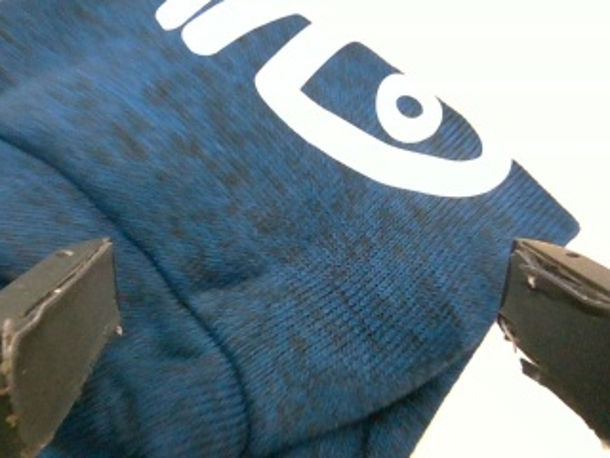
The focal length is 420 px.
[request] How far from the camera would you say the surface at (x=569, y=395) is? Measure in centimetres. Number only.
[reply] 7
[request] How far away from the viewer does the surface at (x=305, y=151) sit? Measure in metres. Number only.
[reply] 0.14
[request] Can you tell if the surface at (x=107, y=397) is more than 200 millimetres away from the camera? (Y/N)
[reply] N
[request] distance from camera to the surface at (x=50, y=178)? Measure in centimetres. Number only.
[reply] 12
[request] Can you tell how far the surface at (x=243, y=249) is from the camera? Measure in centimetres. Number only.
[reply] 11
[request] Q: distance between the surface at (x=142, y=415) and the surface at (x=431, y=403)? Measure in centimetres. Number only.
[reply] 7
